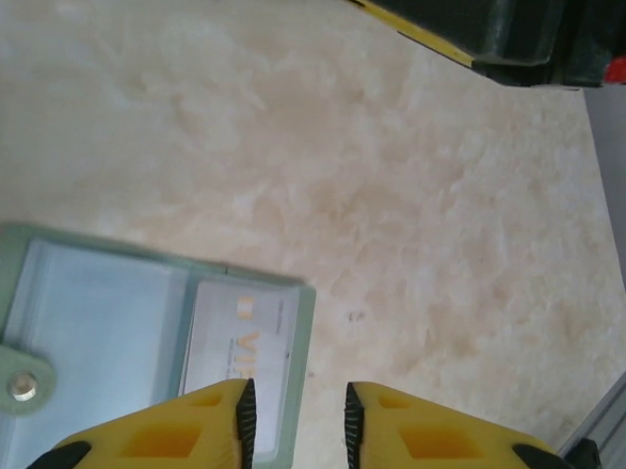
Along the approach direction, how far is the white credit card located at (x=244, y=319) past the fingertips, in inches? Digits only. 4.7
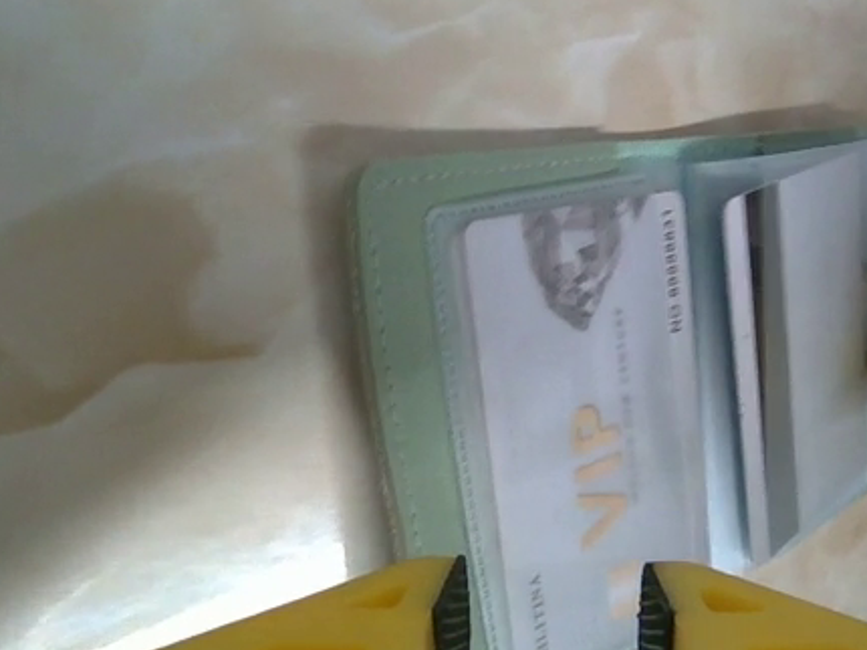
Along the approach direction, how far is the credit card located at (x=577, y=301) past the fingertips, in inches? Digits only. 2.3
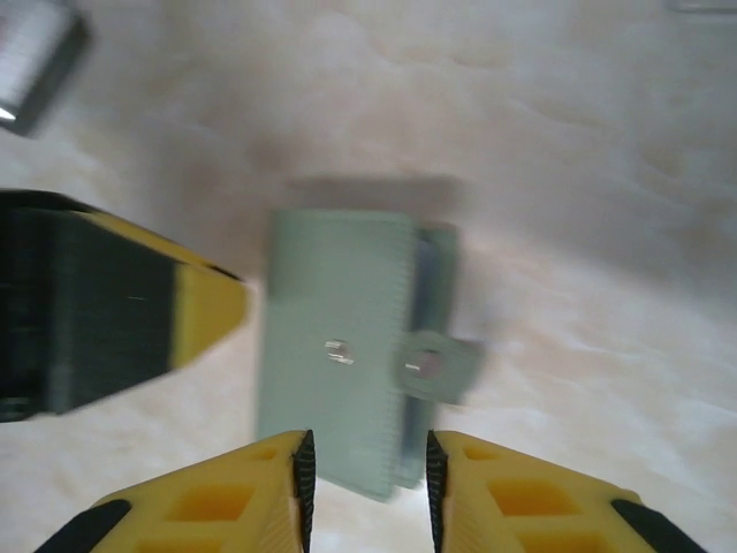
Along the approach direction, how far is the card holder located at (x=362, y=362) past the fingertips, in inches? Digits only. 2.6
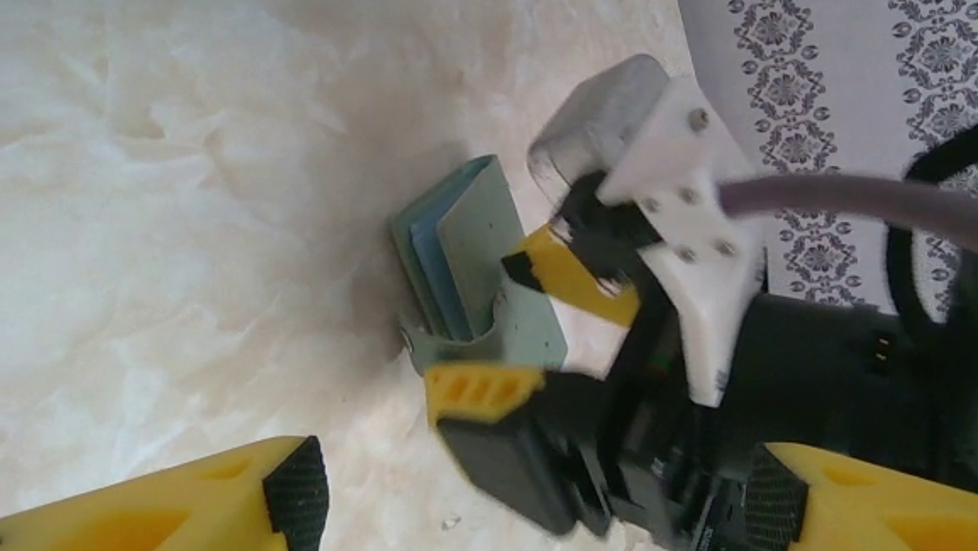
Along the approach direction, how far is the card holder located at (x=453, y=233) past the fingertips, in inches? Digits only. 6.9
